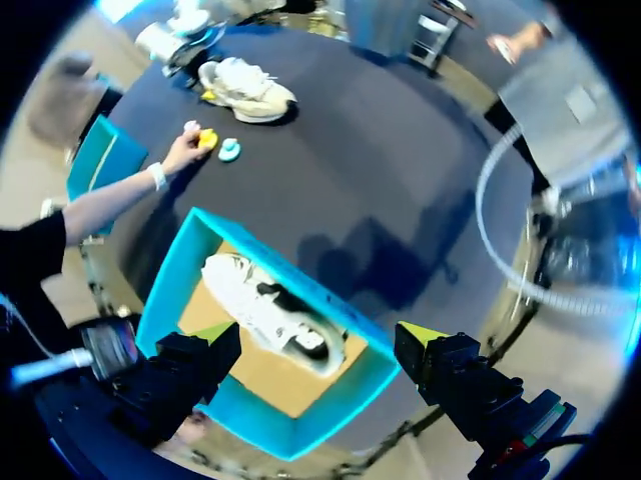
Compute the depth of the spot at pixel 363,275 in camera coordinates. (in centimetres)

38.8 cm

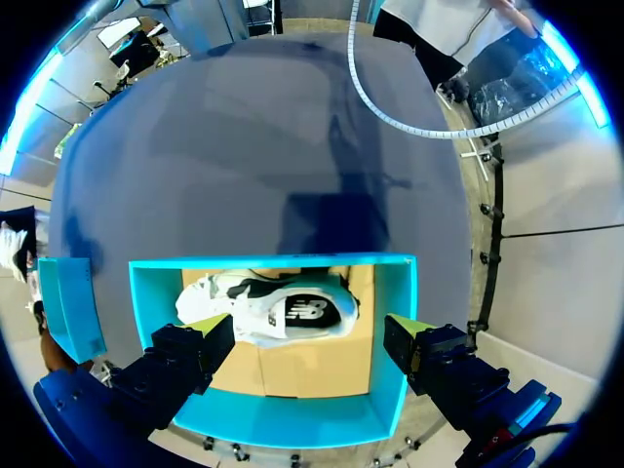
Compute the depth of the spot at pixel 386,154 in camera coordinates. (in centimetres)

35.9 cm

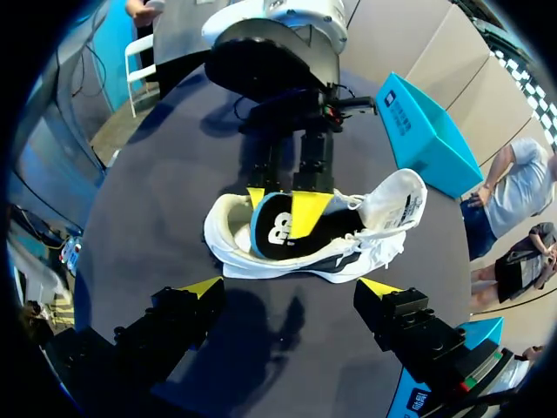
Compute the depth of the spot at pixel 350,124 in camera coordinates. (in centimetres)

41.7 cm

